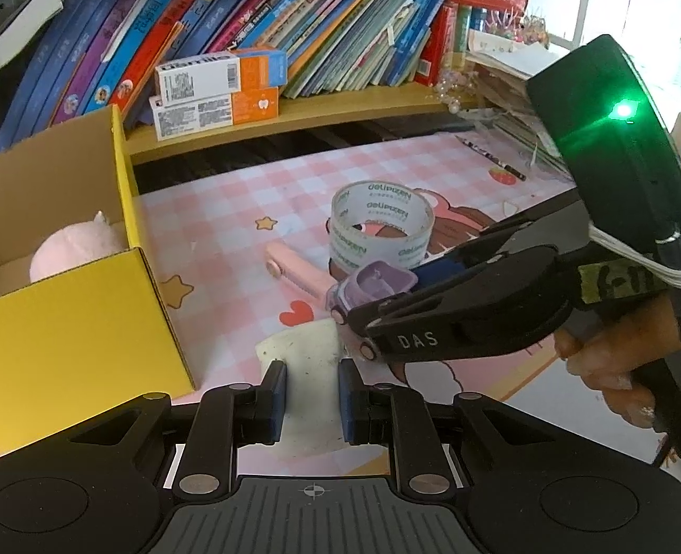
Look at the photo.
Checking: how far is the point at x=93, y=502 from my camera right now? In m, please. 0.047 metres.
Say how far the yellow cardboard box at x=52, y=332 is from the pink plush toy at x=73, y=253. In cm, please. 8.1 centimetres.
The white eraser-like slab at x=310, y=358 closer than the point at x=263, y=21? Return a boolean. True
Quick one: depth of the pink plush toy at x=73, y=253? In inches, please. 7.9 inches.
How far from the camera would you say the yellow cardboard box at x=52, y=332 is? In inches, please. 5.5 inches.
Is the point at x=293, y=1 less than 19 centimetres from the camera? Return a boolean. False
